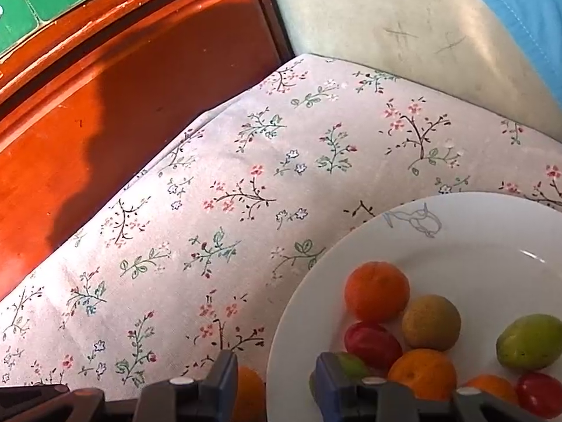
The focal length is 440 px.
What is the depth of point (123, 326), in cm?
28.6
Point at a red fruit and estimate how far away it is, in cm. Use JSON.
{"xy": [541, 396], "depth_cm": 15.4}
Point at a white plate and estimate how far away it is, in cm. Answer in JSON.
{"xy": [506, 258], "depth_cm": 21.1}
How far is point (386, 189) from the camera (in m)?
0.275
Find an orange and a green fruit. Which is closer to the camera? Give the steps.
Orange: at (376, 292), depth ≈ 20.5 cm
Green fruit: at (535, 340), depth ≈ 16.2 cm
Comparison: 16.2 < 20.5
Answer: green fruit
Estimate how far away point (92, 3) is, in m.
0.267
